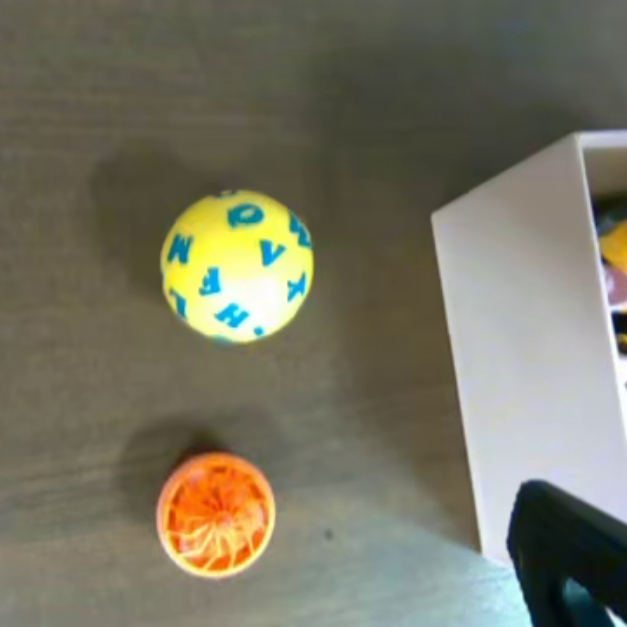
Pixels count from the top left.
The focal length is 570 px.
### depth from camera for the orange disc located at 216,507
241 mm

### Does the orange disc located at 216,507 measure wider than 20 mm across?
Yes

### Give me the range from the camera to the yellow letter ball located at 235,253.
221 mm

### the yellow letter ball located at 235,253 how wide
62 mm

